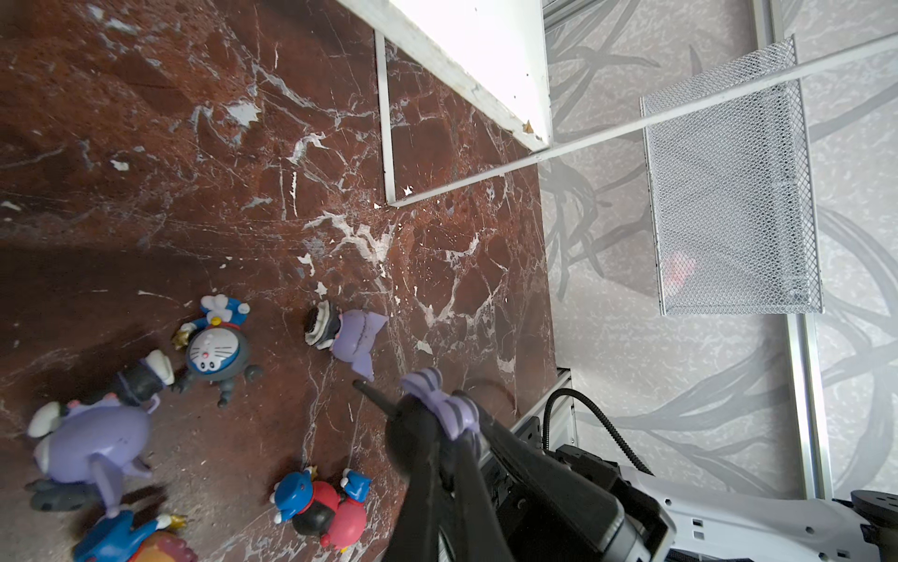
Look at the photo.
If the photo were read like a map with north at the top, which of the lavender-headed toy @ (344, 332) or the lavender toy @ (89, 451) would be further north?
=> the lavender-headed toy
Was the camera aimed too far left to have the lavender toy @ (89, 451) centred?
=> no
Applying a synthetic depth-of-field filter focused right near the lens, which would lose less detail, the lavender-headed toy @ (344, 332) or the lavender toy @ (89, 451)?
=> the lavender toy
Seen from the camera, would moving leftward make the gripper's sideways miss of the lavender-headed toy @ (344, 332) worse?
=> no
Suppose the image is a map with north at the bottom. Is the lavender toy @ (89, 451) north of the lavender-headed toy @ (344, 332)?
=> yes
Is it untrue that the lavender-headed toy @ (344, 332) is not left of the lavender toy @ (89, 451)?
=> no
